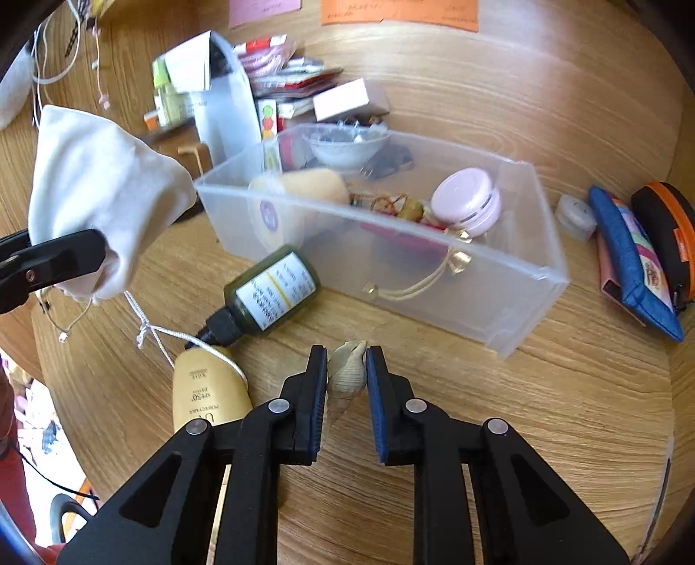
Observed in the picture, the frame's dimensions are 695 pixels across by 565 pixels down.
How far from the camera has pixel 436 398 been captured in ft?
0.458

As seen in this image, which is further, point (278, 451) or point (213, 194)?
point (213, 194)

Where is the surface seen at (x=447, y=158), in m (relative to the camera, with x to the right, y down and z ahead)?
(0.100, -0.124, 0.222)

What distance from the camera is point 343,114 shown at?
276 millimetres

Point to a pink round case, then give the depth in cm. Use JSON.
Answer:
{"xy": [469, 200], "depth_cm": 18.3}

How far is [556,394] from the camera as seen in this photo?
0.128 metres

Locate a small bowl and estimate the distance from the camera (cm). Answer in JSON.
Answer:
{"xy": [343, 144], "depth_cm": 26.5}

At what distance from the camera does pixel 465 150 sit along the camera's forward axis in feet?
0.677

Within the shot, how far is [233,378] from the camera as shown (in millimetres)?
136

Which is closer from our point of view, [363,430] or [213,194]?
[363,430]

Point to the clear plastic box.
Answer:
(513, 278)

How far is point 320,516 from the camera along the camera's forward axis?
9.9 centimetres

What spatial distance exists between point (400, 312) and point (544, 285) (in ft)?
0.323

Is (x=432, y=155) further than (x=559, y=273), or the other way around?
(x=432, y=155)

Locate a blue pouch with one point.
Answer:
(630, 257)

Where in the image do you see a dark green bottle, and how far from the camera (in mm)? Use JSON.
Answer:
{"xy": [269, 296], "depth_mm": 153}

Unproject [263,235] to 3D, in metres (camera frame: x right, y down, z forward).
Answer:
(-0.057, -0.038, 0.184)

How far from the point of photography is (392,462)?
0.062 meters

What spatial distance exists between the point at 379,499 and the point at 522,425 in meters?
0.095

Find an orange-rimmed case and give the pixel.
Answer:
(669, 226)

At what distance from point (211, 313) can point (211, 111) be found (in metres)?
0.288

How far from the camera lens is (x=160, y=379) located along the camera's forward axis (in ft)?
0.486

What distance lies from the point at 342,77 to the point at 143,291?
0.365 meters
